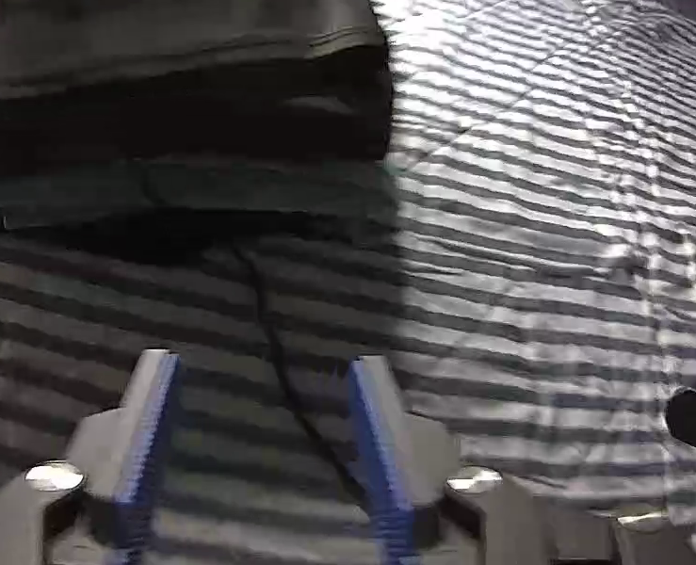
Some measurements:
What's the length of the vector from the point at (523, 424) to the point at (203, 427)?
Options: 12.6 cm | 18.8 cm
18.8 cm

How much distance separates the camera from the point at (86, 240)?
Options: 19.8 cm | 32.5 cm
32.5 cm

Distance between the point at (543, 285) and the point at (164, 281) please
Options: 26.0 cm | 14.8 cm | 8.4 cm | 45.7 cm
26.0 cm

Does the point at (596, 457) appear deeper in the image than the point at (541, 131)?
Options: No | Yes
No

